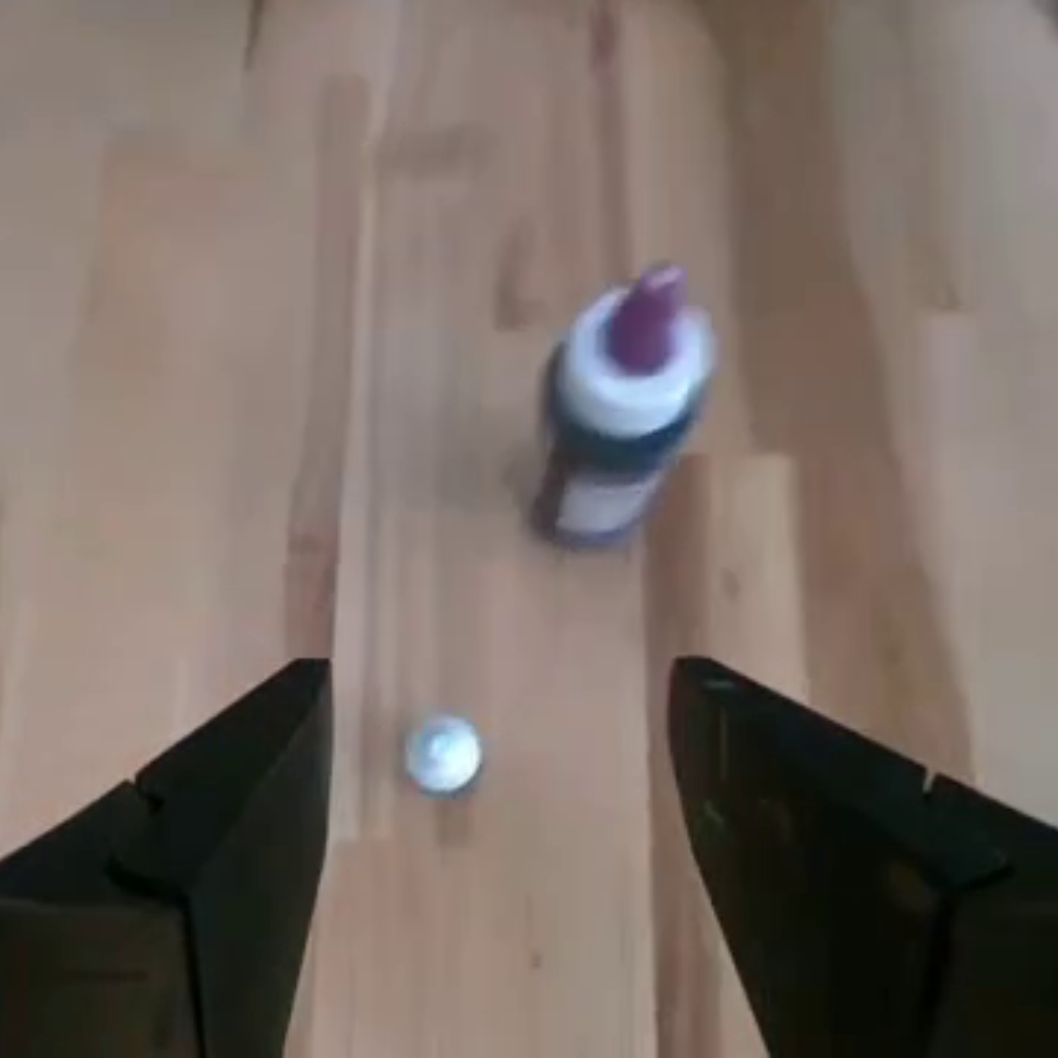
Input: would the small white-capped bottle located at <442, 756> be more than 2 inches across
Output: No
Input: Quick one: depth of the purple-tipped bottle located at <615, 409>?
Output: 7.5 inches
